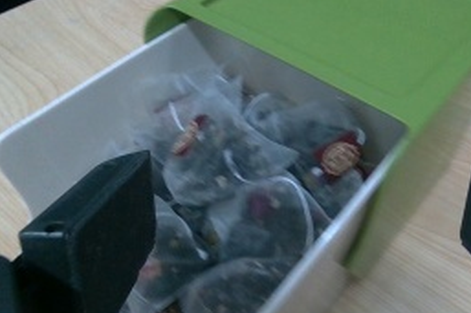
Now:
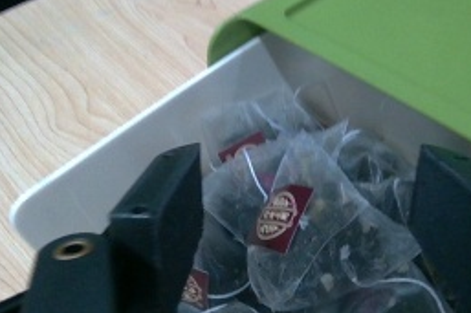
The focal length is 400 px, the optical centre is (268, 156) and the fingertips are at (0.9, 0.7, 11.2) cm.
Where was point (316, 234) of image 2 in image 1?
[210, 145]
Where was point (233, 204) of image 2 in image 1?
[162, 142]
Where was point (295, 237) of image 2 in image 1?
[193, 145]
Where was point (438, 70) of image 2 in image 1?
[313, 39]
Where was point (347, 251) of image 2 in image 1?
[231, 156]
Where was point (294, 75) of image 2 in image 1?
[218, 55]
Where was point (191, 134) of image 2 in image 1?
[134, 98]
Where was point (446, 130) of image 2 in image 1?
[312, 78]
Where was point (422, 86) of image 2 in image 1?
[298, 50]
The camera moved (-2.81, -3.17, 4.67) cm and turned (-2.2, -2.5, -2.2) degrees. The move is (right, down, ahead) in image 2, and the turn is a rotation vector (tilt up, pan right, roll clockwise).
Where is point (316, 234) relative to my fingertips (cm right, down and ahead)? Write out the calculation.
In image 1: (210, 145)
Lens distortion: small
With the camera's turn undone = (210, 145) rotated by (2.2, 2.5, 2.2) degrees = (228, 128)
Shift in y = 128 - 234 = -106 px
Pixels from centre = 128 - 156 = -28 px
Depth = (focal length * move down - pixels from centre * move ahead) / shift = (400 * (-3.17) - (-28) * 4.67) / (-106) = (-1268 - (-130.76)) / (-106) = -1137.24 / (-106) = 10.7 cm
Right of the camera = (x - centre x) * depth / focal length = (316 - 268) * 10.7 / 400 = 1.3 cm
Down from the camera = (y - centre y) * depth / focal length = (234 - 156) * 10.7 / 400 = 2.1 cm
Offset = (right, down, depth) - fingertips = (1.3, 2.1, 10.7) - (0.9, 0.7, 11.2) = (0.4, 1.4, -0.5) cm
Would closing now pinch that exact spot? maybe
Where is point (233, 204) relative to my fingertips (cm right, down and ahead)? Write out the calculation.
In image 1: (162, 142)
Lens distortion: small
With the camera's turn undone = (162, 142) rotated by (2.2, 2.5, 2.2) degrees = (181, 123)
Shift in y = 123 - 204 = -81 px
Pixels from centre = 123 - 156 = -33 px
Depth = (focal length * move down - pixels from centre * move ahead) / shift = (400 * (-3.17) - (-33) * 4.67) / (-81) = (-1268 - (-154.11)) / (-81) = -1113.89 / (-81) = 13.8 cm
Right of the camera = (x - centre x) * depth / focal length = (233 - 268) * 13.8 / 400 = -1.2 cm
Down from the camera = (y - centre y) * depth / focal length = (204 - 156) * 13.8 / 400 = 1.7 cm
Offset = (right, down, depth) - fingertips = (-1.2, 1.7, 13.8) - (0.9, 0.7, 11.2) = (-2.1, 1.0, 2.6) cm
Would closing now pinch that exact spot? no
